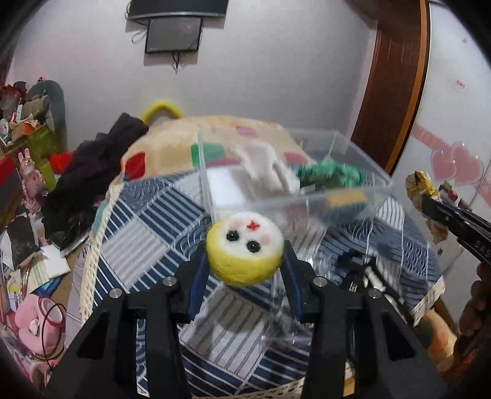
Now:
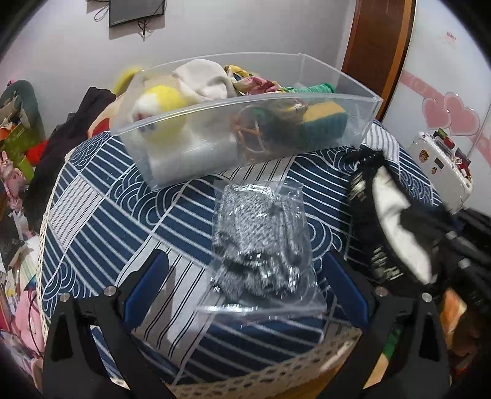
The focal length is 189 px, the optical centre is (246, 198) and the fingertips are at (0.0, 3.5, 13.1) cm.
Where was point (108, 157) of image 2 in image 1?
[167, 207]
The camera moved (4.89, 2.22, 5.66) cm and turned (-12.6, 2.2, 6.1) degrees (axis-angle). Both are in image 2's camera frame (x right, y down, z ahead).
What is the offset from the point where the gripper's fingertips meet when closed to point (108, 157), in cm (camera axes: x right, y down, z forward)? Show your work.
Same point in image 1: (167, 207)
Lens distortion: too large to triangulate
Depth ≈ 17.7 cm
Right of the camera ≈ -16.3 cm
Down from the camera ≈ -4.9 cm
Offset = (right, down, depth) − fingertips = (-16.3, -4.9, 17.7) − (0.0, 3.5, 13.1) = (-16.3, -8.4, 4.6) cm
Between the fingers? no
